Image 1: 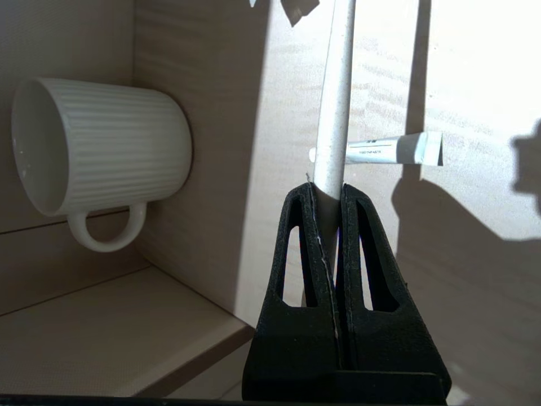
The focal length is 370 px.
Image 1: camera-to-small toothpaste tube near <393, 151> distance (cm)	20
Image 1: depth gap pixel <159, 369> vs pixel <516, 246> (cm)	7
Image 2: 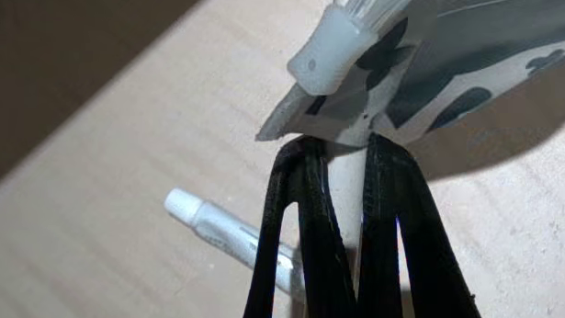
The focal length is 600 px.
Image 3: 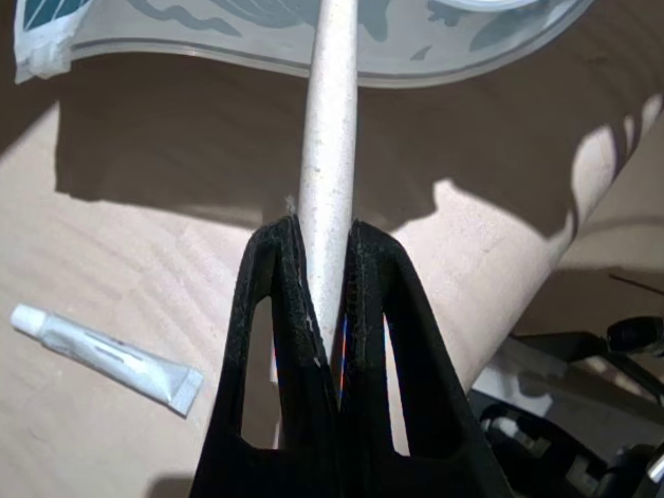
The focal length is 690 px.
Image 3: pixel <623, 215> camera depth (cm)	118
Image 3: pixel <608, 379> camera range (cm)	85
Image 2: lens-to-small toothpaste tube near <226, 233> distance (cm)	20
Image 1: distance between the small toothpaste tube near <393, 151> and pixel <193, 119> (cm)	16
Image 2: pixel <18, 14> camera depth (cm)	24
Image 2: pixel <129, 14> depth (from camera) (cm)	24
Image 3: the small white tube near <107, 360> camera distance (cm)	24
